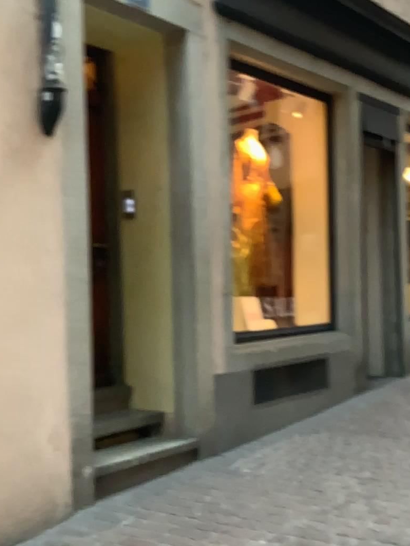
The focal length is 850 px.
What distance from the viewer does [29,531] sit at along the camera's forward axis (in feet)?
13.3

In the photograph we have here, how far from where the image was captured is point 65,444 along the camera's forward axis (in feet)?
14.2

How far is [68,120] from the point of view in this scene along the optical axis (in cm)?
429

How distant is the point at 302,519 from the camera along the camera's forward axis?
13.4ft

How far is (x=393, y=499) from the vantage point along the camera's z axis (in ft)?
14.1

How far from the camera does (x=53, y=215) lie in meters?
4.26

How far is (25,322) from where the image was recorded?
13.5 ft
